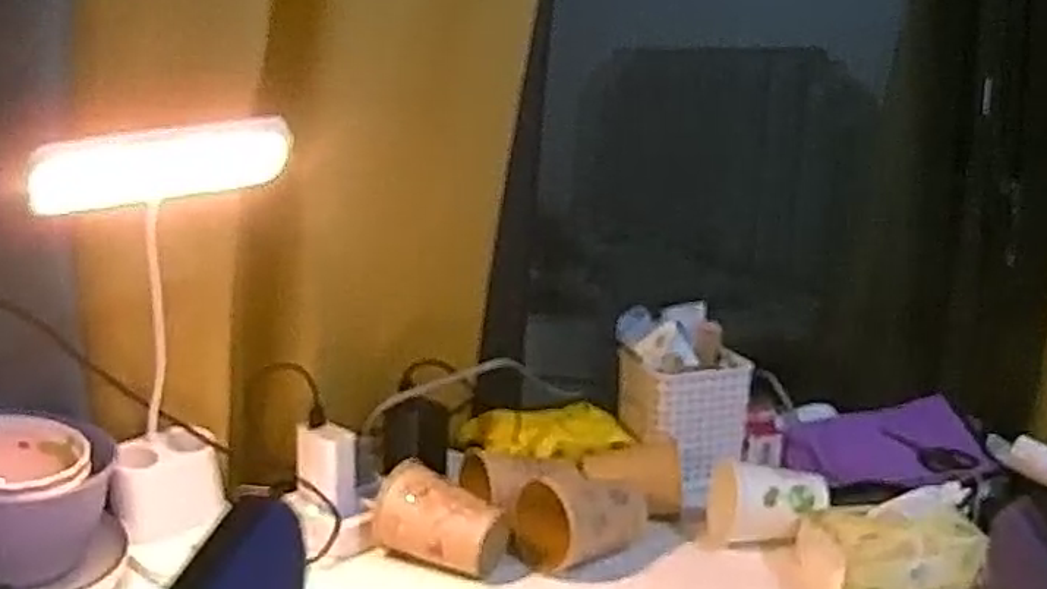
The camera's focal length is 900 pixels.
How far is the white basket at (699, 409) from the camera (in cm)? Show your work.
Physical size ≈ 10.6 cm
Edges: (629, 428), (745, 430)
Size in the image = √((745 − 629)² + (430 − 428)²) = 116 px
Depth = focal length × physical size / size in the image = 900 × 10.6 / 116 = 82.2 cm
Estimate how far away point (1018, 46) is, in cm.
128.3
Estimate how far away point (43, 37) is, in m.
0.47
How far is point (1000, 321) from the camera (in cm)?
130.7
